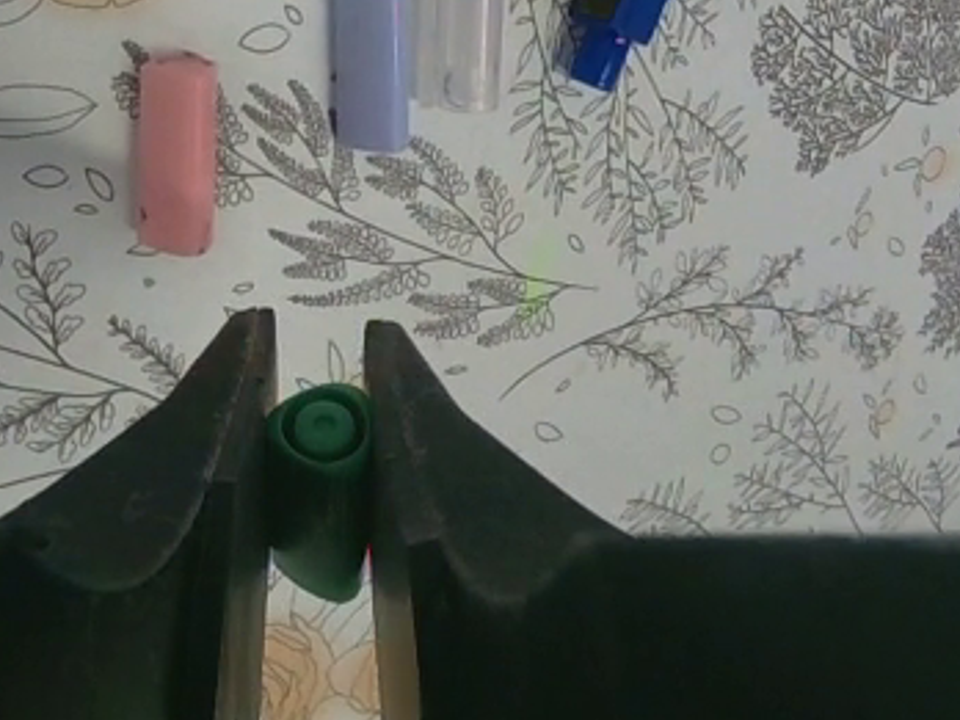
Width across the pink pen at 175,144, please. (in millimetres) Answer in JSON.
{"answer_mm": 12}
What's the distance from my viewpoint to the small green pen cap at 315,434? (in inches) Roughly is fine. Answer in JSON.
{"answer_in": 5}
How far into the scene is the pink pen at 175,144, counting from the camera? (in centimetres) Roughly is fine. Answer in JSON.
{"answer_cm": 17}
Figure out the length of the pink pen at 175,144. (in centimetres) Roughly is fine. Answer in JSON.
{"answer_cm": 3}
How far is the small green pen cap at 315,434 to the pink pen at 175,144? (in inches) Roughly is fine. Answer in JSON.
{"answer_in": 3}
